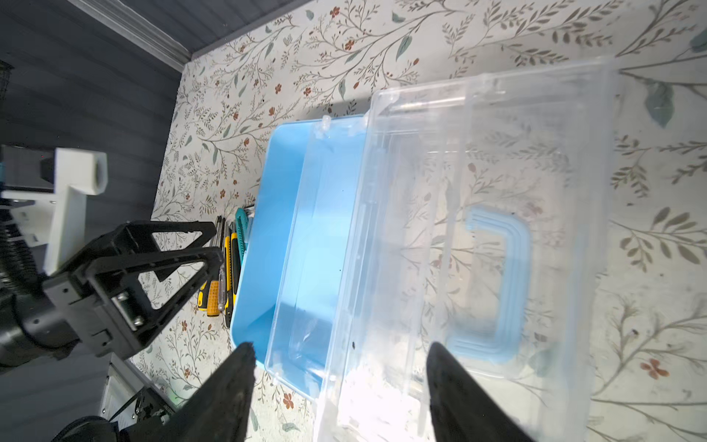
Of pixel 406,14 and pixel 162,200, the more distant from the viewpoint is pixel 162,200.
From the viewpoint of this photo, pixel 634,169 is 0.20 metres away.
Along the camera's viewing axis, pixel 155,78 is 0.66 metres out.
Pixel 303,34 lies at a distance from pixel 95,247 of about 0.42 metres.
